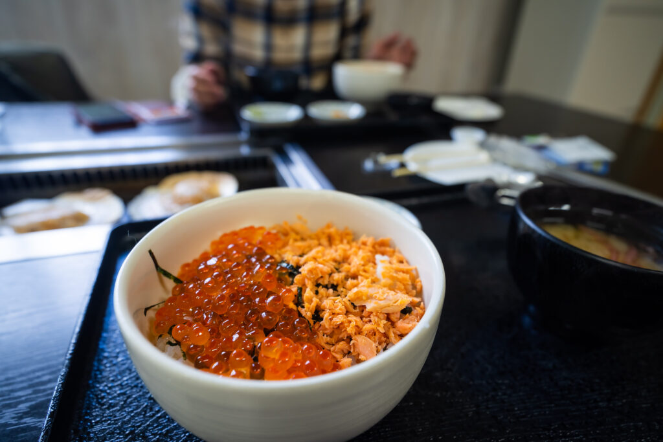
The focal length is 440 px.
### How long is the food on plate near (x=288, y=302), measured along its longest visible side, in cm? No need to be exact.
roughly 11 cm

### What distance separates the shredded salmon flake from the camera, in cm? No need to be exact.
roughly 19 cm

